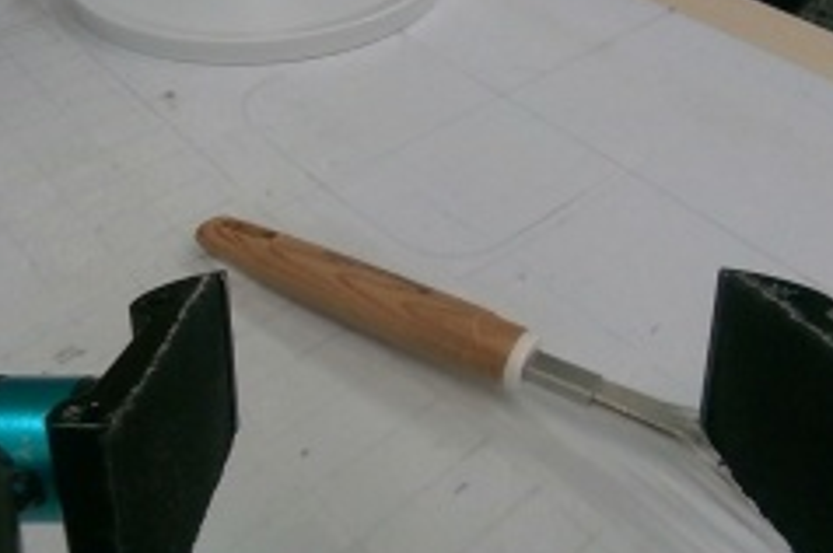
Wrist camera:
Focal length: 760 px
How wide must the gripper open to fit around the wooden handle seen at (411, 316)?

about 0.020 metres

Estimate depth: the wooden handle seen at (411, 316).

about 0.223 metres

